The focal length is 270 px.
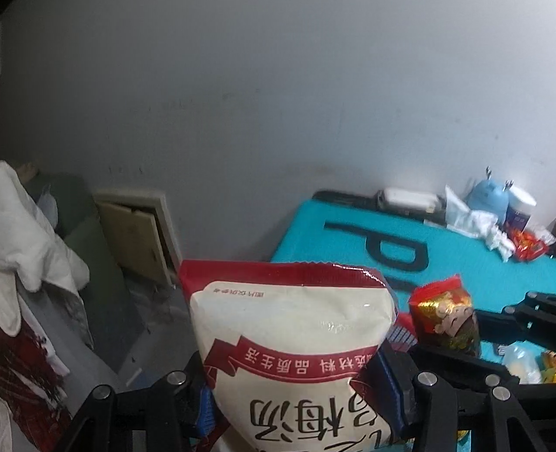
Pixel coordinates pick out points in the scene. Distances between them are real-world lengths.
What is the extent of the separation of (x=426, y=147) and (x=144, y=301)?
4.077 ft

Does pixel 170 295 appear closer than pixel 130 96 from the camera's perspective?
No

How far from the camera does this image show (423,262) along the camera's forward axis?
0.353m

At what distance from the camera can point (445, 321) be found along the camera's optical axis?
3.90 inches

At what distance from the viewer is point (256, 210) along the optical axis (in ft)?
2.152

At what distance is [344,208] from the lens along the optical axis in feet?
1.539

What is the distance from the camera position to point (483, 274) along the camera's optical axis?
324 mm

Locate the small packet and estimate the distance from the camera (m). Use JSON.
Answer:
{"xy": [446, 318], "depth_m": 0.099}

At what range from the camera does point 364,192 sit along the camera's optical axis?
0.542 metres

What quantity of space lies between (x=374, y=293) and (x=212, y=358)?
6.0 cm

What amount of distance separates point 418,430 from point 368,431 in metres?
0.016

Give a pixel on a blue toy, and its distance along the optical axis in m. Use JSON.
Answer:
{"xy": [489, 195], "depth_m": 0.383}

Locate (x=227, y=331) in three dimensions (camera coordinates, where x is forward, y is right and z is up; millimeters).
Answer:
(78, -16, -33)

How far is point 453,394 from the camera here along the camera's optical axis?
0.056 metres

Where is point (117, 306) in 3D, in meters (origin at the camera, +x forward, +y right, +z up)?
(0.871, -0.632, -0.291)

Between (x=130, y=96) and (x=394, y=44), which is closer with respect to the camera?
(x=394, y=44)

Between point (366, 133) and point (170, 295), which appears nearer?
point (366, 133)

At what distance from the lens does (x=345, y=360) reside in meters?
0.072

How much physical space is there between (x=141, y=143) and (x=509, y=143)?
0.879 metres
